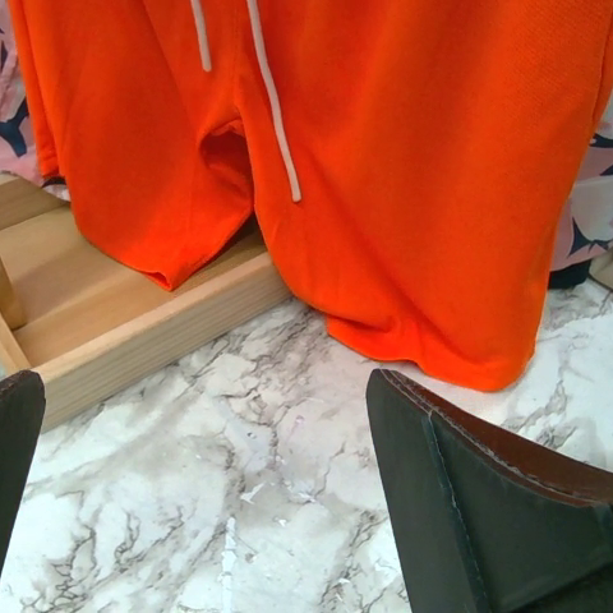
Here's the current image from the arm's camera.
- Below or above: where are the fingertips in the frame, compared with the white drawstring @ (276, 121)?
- Below
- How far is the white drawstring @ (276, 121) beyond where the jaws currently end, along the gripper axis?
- 275 mm
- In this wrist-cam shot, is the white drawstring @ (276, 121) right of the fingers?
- Yes
